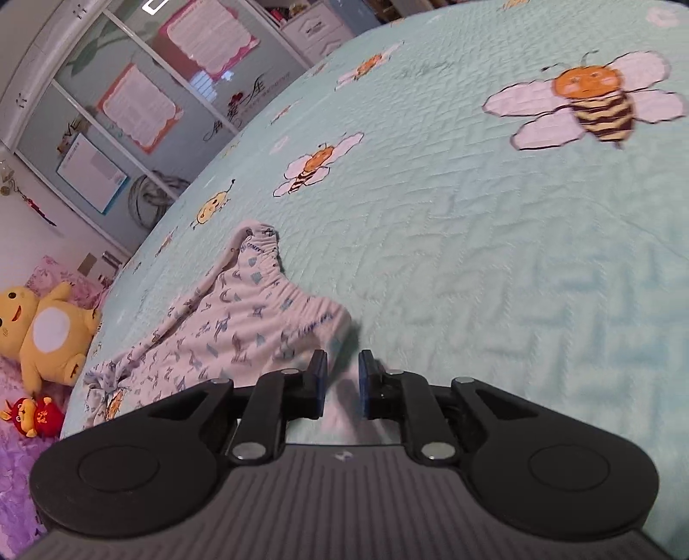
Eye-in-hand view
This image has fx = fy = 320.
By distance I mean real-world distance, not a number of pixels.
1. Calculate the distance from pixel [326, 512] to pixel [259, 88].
225.6 cm
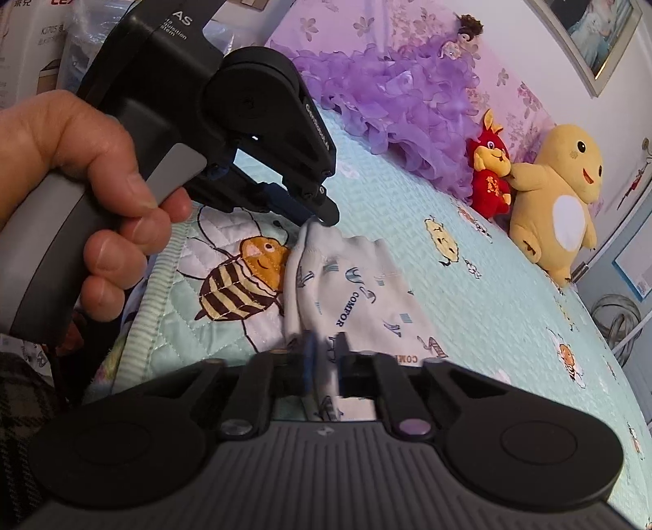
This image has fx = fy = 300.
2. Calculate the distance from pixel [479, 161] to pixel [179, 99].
88.4 cm
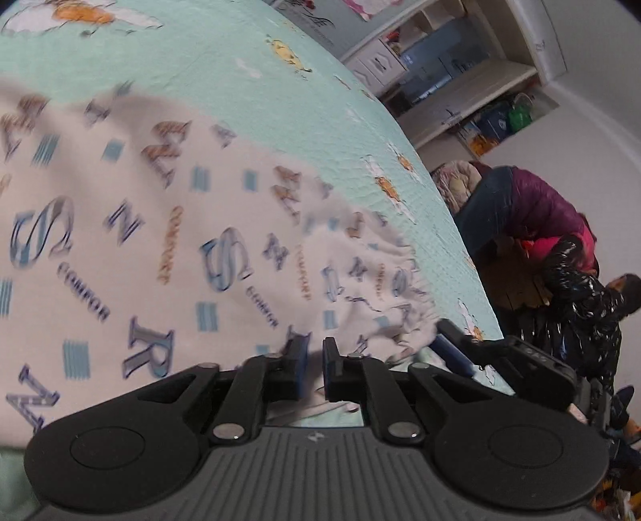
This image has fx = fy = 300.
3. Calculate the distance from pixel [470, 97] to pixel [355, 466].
293.6 cm
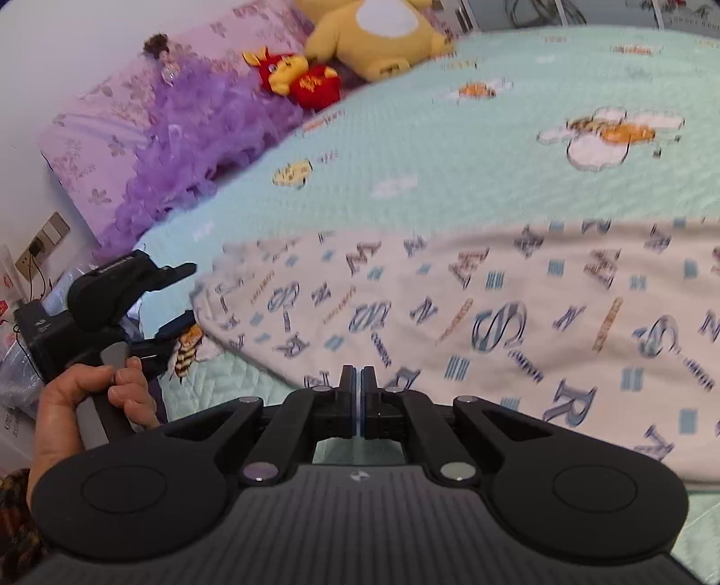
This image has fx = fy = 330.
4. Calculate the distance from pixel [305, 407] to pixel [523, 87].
57.7 cm
